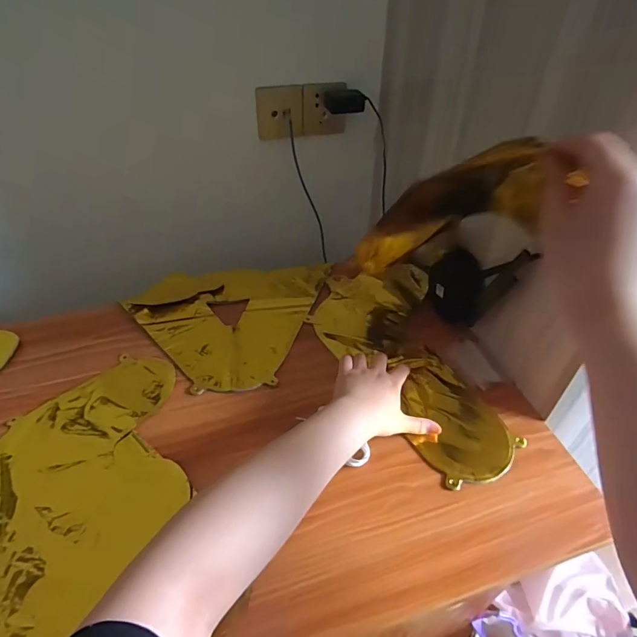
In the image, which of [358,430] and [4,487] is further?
[4,487]

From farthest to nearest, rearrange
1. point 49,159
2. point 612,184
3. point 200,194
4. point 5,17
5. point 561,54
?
point 200,194
point 49,159
point 5,17
point 561,54
point 612,184

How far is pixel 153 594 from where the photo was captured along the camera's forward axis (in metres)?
0.276

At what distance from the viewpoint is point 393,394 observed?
51.3cm

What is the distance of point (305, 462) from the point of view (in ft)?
1.217

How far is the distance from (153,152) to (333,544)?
98.6cm

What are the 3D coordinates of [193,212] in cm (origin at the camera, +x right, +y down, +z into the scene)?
(-34.2, -28.9, 114.1)

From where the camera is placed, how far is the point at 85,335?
0.666m

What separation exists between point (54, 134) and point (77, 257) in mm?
256

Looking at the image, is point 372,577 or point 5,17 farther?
point 5,17

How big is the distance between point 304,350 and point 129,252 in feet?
2.049

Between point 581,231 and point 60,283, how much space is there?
38.74 inches

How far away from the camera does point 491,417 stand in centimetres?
55.2

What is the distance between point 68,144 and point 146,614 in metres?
0.941

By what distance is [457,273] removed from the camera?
661mm

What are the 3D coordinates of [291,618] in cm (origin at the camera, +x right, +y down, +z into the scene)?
(-2.6, 28.5, 39.7)

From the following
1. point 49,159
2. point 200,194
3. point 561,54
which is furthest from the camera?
point 200,194

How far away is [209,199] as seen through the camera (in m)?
1.157

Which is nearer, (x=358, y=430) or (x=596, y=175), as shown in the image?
(x=596, y=175)

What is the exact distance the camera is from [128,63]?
930mm

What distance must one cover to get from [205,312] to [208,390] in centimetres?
16.4

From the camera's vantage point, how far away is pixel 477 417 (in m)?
0.557

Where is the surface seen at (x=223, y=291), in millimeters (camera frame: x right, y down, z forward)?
(-167, -47, 735)
